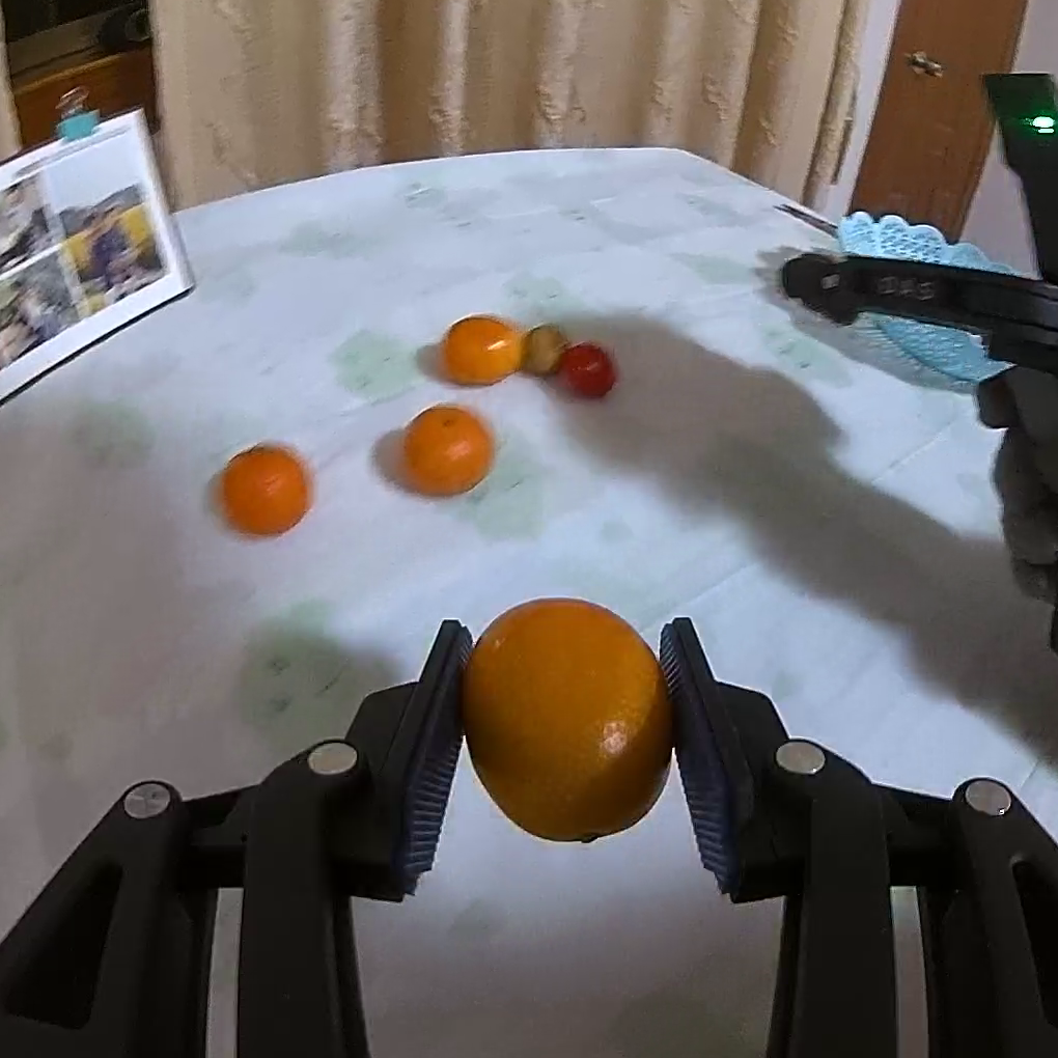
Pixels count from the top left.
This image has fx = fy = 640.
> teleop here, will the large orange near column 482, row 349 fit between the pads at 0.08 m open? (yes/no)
Yes
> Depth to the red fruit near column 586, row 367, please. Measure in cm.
32 cm
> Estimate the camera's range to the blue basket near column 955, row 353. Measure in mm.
366 mm
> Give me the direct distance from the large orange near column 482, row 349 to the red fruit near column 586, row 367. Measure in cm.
5 cm
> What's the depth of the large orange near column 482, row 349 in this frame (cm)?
31 cm
